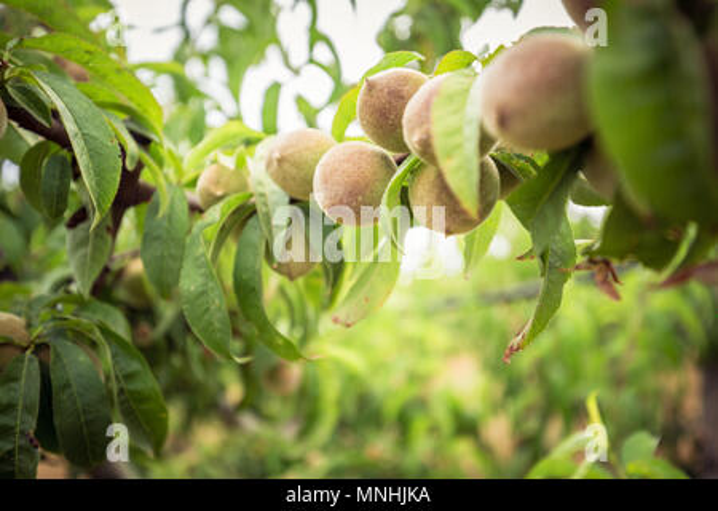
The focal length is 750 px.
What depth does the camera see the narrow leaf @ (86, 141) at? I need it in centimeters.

37.4

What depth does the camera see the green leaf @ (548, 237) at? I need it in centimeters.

31.0

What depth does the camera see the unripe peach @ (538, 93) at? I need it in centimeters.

26.5

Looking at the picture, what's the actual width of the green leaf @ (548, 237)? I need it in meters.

0.024

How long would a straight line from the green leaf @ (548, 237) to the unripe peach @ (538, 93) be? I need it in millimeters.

68

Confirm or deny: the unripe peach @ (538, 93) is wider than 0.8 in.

Yes.

